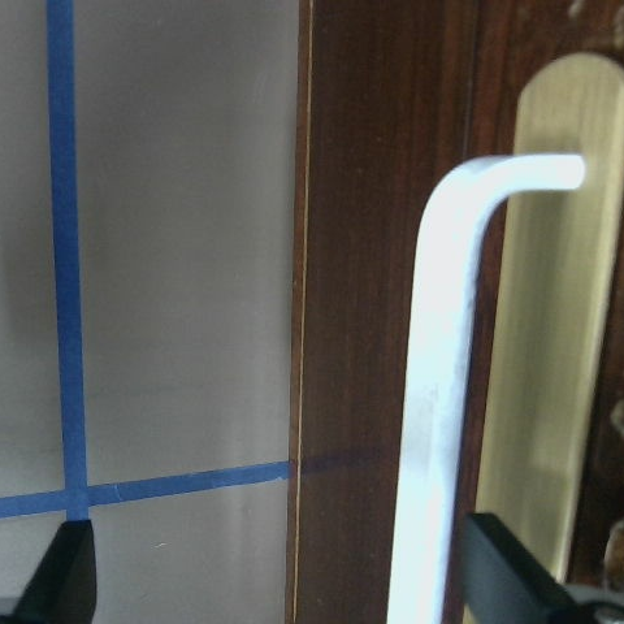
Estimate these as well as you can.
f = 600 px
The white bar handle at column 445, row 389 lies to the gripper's right.
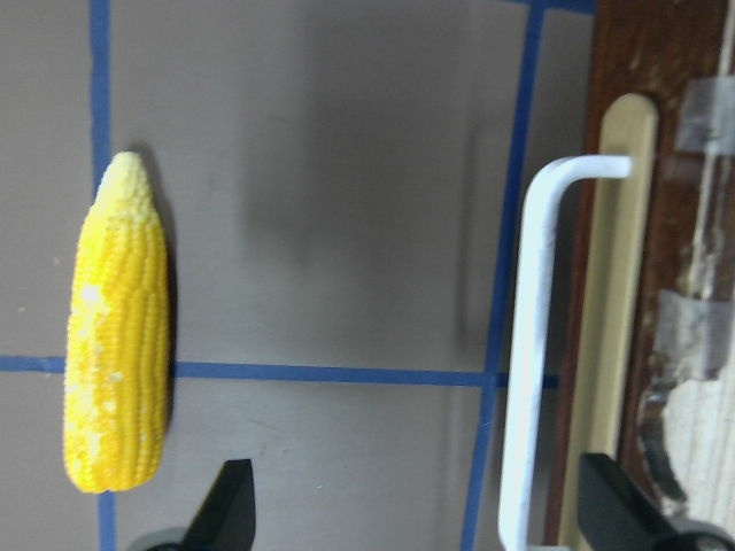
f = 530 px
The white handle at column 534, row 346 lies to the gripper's right.
